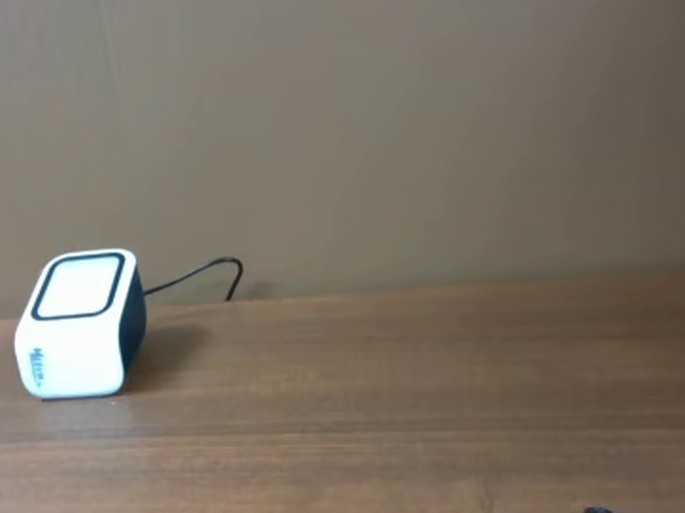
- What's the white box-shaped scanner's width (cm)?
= 10.1
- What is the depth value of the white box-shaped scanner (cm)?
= 48.8
